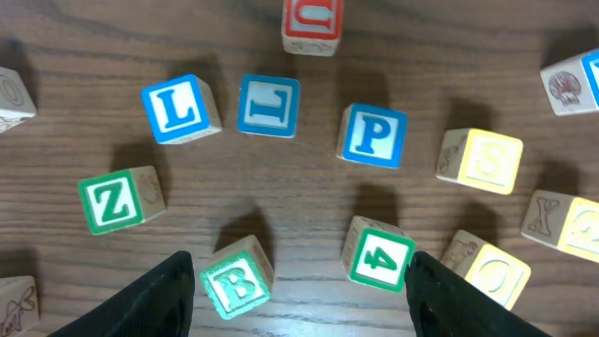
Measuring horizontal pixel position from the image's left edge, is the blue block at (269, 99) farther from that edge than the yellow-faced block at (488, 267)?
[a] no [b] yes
a
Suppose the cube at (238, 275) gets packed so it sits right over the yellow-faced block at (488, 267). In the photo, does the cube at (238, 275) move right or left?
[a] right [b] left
a
